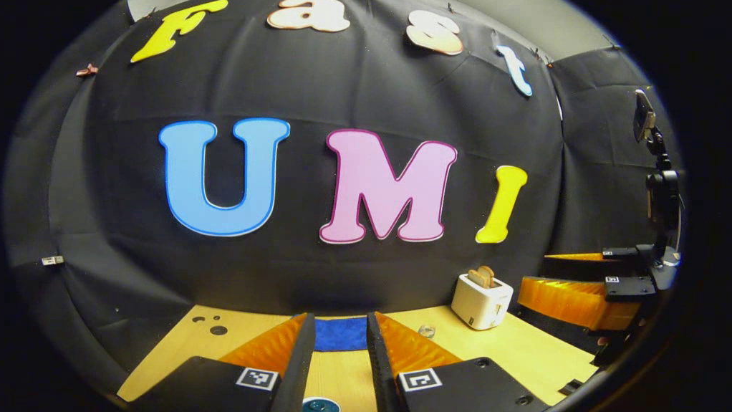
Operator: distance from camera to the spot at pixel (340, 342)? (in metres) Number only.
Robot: 0.523
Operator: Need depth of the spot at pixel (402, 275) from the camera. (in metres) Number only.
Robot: 0.662
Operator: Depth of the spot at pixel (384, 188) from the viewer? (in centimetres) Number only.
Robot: 57.2
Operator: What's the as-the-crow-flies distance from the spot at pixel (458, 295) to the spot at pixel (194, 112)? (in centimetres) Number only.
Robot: 101.4
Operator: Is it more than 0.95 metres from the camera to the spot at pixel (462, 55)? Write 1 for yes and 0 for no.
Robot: 0
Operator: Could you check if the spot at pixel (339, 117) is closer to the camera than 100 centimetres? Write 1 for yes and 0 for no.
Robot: 1
